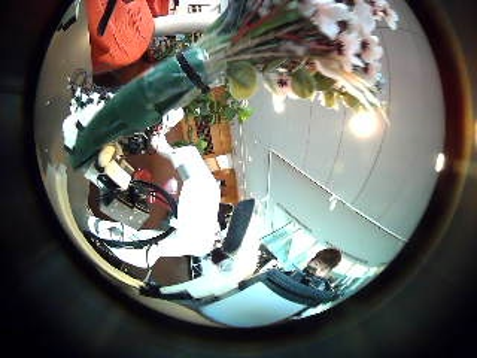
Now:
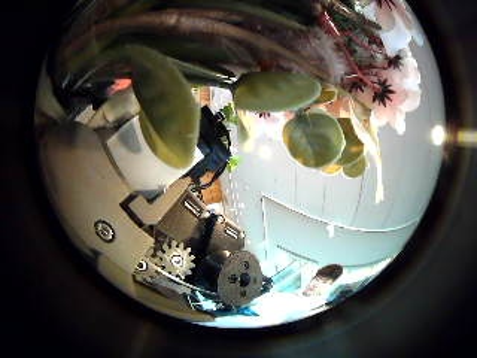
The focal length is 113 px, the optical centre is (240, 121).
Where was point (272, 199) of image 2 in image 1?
[280, 156]
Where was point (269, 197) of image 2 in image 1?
[277, 154]
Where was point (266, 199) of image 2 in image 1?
[274, 155]
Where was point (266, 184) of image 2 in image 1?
[275, 140]
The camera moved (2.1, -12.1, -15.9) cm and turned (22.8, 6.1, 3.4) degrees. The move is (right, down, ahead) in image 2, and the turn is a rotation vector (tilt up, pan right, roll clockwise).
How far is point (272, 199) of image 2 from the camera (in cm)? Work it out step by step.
In image 1: (280, 156)
Lens distortion: too large to triangulate
Depth by eye ≈ 233.0 cm
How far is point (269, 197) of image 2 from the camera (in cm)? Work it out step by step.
In image 1: (277, 154)
Lens distortion: too large to triangulate
Depth by eye ≈ 242.8 cm
